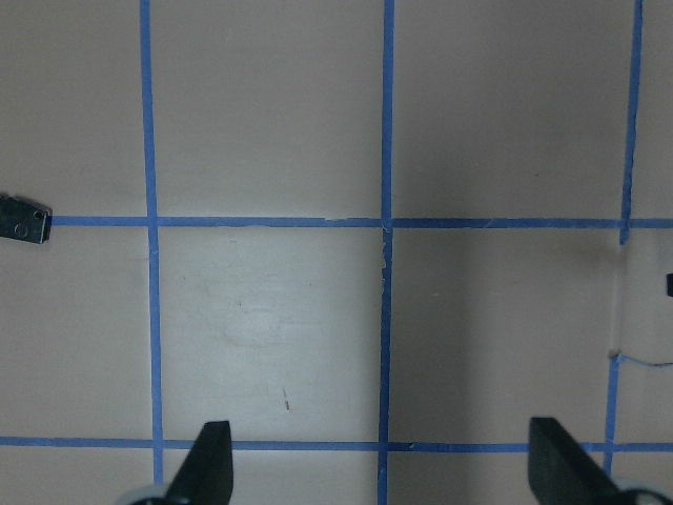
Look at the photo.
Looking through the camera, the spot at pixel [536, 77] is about 48 centimeters away.
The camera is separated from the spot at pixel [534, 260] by 50 centimeters.
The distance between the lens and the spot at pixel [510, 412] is 52 centimeters.
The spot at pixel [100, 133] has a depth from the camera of 49 centimeters.
